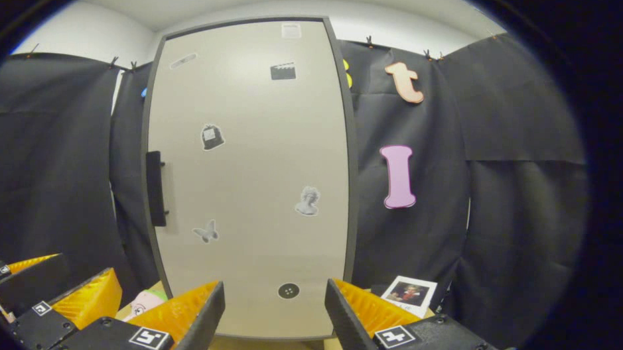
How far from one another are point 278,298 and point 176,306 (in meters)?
0.29

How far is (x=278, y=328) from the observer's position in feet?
1.04

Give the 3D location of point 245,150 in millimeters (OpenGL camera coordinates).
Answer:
(-100, 45, -317)

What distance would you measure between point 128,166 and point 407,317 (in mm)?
1167

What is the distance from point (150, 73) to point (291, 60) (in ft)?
0.96

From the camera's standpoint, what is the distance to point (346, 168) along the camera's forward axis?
12.83 inches

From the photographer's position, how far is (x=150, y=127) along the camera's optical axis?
0.30 meters

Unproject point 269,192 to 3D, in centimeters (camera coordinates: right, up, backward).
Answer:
(-6.3, -3.0, -31.8)

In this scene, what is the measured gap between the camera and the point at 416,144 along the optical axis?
34.85 inches

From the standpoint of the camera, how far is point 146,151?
30.0 cm

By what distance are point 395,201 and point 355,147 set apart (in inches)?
25.54

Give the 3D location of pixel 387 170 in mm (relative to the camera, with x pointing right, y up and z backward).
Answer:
(331, 28, -887)

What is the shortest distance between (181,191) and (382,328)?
349 mm

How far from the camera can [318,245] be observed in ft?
1.06

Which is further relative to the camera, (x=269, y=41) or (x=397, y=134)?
(x=397, y=134)

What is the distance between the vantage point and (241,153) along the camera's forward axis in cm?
31.6

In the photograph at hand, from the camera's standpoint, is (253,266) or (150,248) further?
(150,248)

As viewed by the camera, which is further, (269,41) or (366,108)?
(366,108)

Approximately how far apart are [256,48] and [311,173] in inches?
11.03

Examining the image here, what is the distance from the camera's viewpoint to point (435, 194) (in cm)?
86.5

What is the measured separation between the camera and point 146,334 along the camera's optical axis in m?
0.04
